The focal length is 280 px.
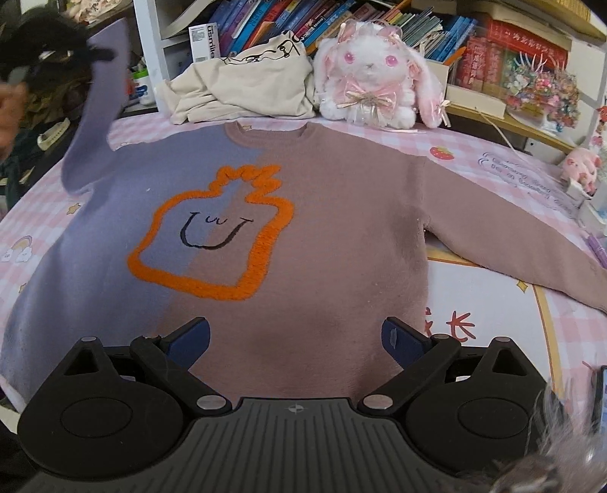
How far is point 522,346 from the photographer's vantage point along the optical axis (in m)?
0.16

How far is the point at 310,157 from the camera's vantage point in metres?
0.33

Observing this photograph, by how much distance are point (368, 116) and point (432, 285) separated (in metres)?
0.30

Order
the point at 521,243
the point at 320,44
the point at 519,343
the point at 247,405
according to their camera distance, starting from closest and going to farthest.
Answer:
the point at 247,405
the point at 519,343
the point at 521,243
the point at 320,44

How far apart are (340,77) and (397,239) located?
0.29 m

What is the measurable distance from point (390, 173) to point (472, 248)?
0.423 ft

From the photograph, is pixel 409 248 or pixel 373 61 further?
pixel 373 61

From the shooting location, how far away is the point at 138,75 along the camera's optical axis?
545mm

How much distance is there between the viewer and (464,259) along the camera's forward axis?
0.737 feet

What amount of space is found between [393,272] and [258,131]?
298mm

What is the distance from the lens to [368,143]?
34.3 cm

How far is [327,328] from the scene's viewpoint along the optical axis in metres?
0.18

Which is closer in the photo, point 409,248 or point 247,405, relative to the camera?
point 247,405

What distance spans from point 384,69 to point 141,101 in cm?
61.8

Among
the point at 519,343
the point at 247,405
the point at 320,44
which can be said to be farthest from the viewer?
the point at 320,44

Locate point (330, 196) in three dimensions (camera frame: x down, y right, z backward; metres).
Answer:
(-0.057, 0.037, -0.279)

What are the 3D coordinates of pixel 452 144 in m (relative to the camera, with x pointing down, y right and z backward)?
(-0.173, 0.252, -0.377)

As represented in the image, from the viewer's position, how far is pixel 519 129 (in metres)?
0.37

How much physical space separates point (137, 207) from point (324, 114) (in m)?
0.32

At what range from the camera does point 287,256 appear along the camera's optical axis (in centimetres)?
22.9

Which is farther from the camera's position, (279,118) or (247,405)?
(279,118)

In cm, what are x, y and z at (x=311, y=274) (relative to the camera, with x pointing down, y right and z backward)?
(1.6, 1.4, -21.6)

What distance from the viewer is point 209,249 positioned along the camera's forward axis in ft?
0.78
